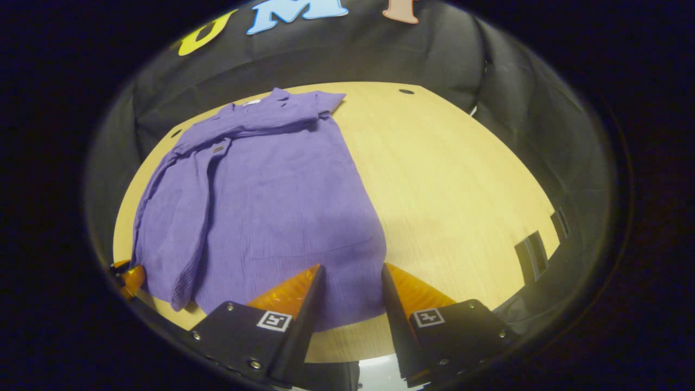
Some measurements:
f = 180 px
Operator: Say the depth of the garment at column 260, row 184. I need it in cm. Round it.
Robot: It's 19 centimeters away.
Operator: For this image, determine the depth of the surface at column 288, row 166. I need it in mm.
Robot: Roughly 204 millimeters.
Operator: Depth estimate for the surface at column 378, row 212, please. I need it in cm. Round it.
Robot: It's roughly 18 centimeters from the lens.
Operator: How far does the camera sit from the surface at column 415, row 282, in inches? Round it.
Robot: It's about 4 inches away.
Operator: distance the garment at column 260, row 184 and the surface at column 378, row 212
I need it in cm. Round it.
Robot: Roughly 14 centimeters.
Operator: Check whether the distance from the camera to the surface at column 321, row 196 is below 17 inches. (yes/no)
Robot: yes
